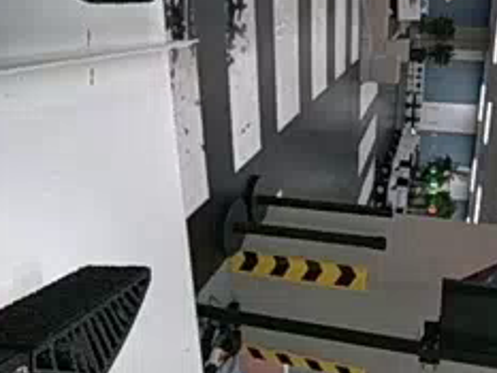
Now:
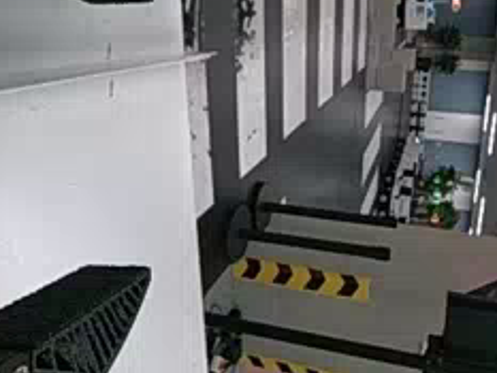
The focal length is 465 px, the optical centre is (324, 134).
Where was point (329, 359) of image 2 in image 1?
[327, 348]
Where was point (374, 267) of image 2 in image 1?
[371, 257]
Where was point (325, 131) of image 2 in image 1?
[319, 123]
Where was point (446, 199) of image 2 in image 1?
[443, 189]
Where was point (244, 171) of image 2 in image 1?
[238, 165]
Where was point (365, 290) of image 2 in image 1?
[362, 280]
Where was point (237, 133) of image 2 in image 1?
[231, 126]
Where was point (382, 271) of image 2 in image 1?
[379, 261]
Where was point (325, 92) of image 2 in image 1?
[319, 84]
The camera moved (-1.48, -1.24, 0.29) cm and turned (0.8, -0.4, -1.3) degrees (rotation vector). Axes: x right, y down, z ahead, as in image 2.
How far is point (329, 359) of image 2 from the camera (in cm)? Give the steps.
Match in image 1: (327, 348)
Lens distortion: small
With the camera's turn undone = (327, 348) rotated by (-0.8, 0.4, 1.3) degrees = (325, 356)
Disparity in x = 325 − 329 = -4 px, too small to triangulate
Depth by eye ≈ 267.2 cm
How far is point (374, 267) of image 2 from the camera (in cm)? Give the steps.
Match in image 1: (371, 257)
Lens distortion: small
With the camera's turn undone = (371, 257) rotated by (-0.8, 0.4, 1.3) degrees = (372, 265)
Disparity in x = 372 − 374 = -2 px, too small to triangulate
Depth by eye ≈ 273.3 cm
